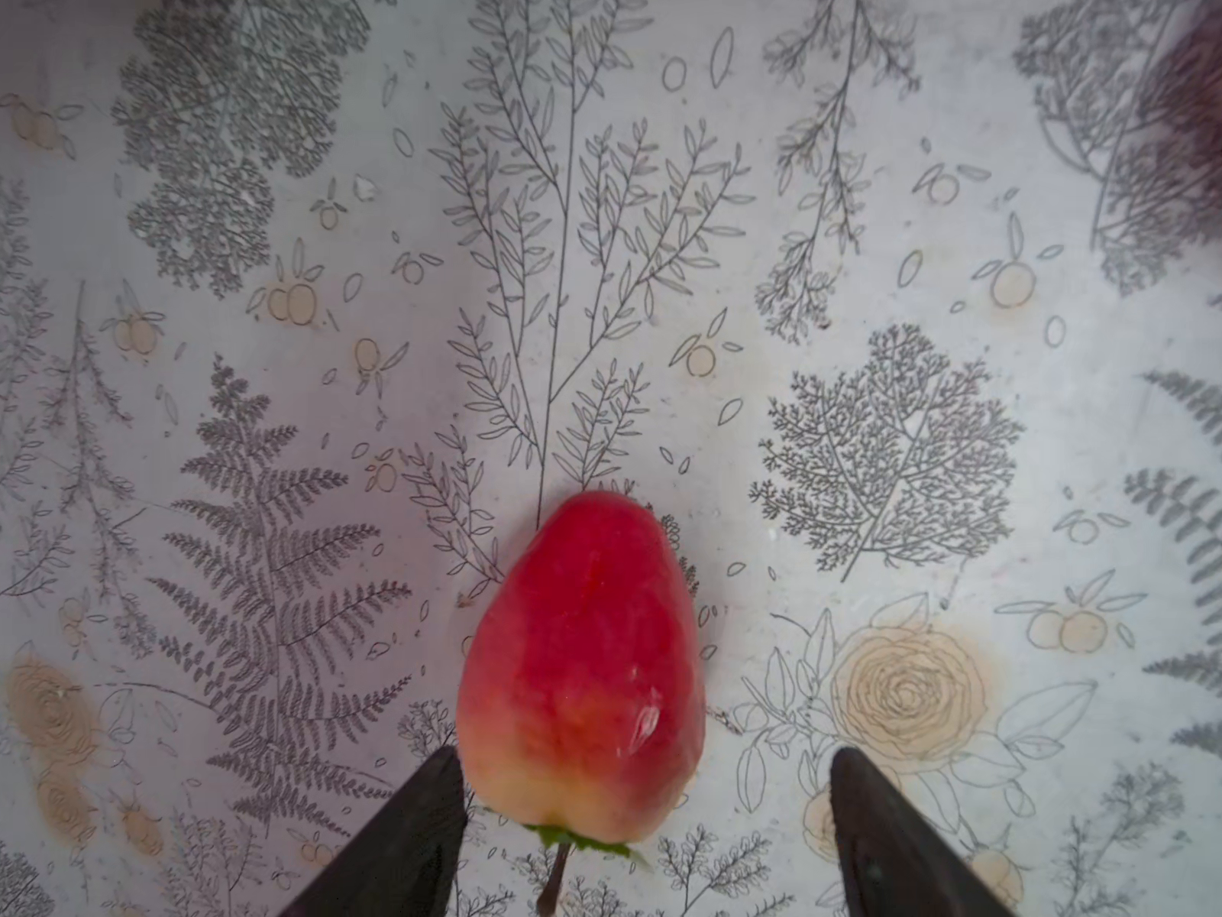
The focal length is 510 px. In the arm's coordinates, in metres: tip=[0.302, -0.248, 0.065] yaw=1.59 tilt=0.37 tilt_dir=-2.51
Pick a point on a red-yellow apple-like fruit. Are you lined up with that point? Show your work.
Red-yellow apple-like fruit: pixel (583, 670)
Spot straight below the gripper: (669, 710)
Error right in the picture ≈ -0.018 m
Error up in the picture ≈ 0.008 m
Picture right, in the arm's axes = (cos(yaw), sin(yaw)) = (cos(1.59), sin(1.59)) = (-0.019, 1.000)
Picture up, in the arm's axes = (-sin(yaw), cos(yaw)) = (-1.000, -0.019)
Move = error right · picture right + error up · picture up = -0.018 · (-0.019, 1.000) + 0.008 · (-1.000, -0.019) = (-0.008, -0.018) m
New position = tip + move = (0.302, -0.248) + (-0.008, -0.018) = (0.294, -0.266) m
Distance to move = √((-0.008)² + (-0.018)²) = 0.01970 m
Lined up (within 0.02 m)? 0.01970 < 0.02, so yes
